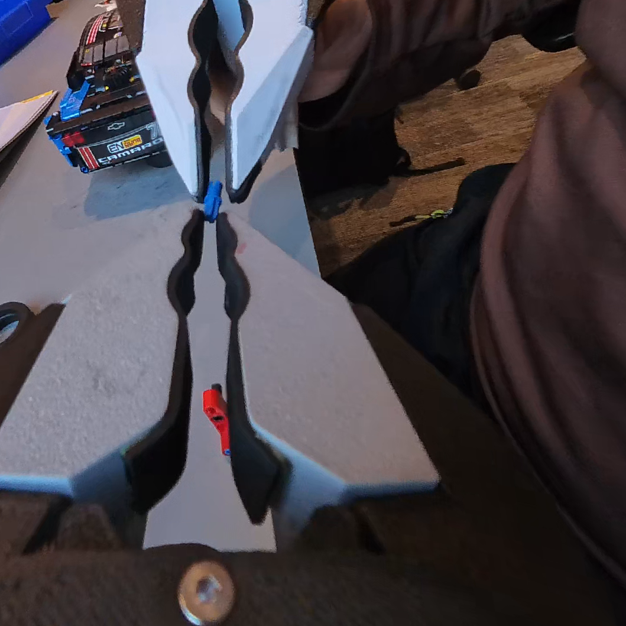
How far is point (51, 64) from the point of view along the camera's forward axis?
579 mm

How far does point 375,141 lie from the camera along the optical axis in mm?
1206

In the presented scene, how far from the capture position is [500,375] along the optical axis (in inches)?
11.28

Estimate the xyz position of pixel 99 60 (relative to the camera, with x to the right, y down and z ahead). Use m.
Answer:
(-0.166, -0.199, 0.325)

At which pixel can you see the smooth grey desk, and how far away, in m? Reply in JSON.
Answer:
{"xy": [38, 245], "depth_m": 0.333}

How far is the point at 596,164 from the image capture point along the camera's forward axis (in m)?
0.224

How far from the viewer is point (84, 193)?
1.190 ft

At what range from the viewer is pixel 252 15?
15.8 centimetres

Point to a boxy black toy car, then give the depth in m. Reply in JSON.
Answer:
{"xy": [112, 116], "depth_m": 0.300}

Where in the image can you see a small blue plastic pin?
(212, 200)

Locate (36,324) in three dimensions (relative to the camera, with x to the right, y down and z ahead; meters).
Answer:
(-0.052, 0.002, 0.082)

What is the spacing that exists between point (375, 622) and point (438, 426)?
0.104 feet

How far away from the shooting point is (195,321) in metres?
0.264

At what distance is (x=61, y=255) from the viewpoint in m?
0.321
